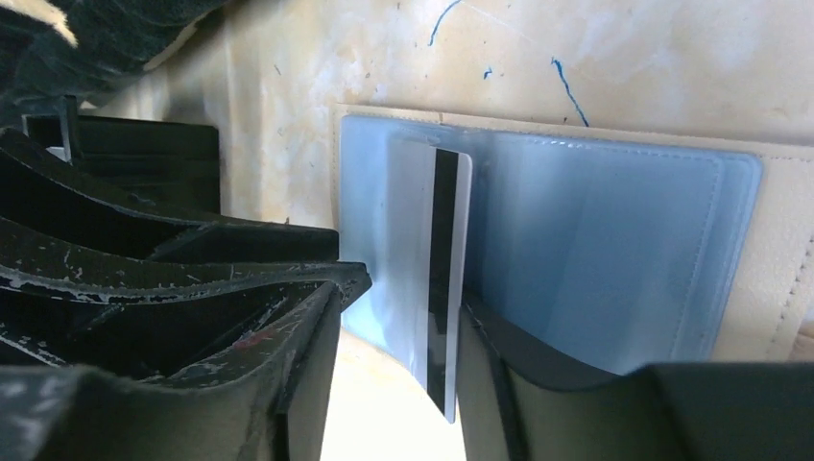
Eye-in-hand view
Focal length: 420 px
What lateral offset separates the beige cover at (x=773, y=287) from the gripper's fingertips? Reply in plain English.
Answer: For the fingers to line up with the beige cover at (x=773, y=287), the hand should shift 3.5 in to the right.
